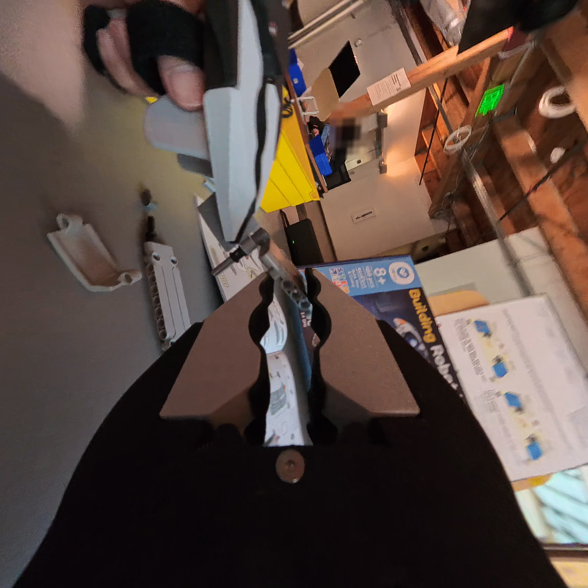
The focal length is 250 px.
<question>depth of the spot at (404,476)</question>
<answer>about 4.9 centimeters</answer>
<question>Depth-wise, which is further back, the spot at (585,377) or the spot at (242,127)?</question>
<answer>the spot at (585,377)</answer>
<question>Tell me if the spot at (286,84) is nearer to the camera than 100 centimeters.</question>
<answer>no</answer>
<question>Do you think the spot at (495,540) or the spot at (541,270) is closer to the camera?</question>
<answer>the spot at (495,540)</answer>
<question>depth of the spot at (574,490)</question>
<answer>about 299.4 centimeters</answer>
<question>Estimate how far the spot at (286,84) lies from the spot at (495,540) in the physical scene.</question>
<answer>about 289.1 centimeters</answer>
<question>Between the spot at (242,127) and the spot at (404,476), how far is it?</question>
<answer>about 13.4 centimeters</answer>
